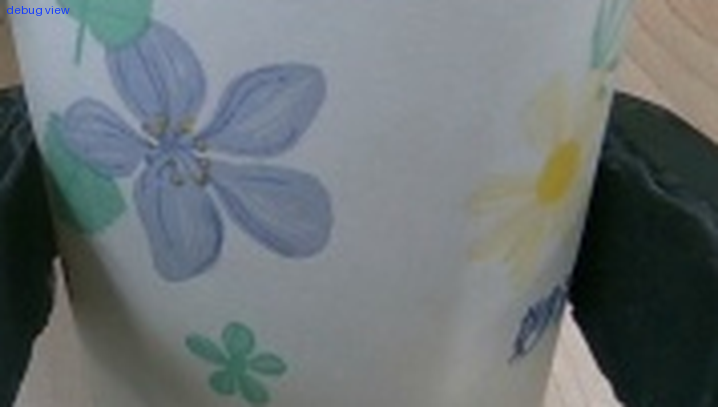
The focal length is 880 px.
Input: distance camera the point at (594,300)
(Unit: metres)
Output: ~0.092 meters
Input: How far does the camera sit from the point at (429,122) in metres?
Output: ~0.066 meters
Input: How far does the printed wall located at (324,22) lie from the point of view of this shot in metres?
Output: ~0.060 meters
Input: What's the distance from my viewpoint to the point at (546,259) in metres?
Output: ~0.082 meters
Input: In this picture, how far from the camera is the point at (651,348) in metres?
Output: ~0.084 meters
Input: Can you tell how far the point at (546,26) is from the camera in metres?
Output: ~0.066 meters
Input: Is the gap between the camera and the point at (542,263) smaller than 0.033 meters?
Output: Nope
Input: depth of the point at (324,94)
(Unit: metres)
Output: ~0.063 meters
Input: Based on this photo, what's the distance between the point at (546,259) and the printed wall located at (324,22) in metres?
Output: ~0.033 meters
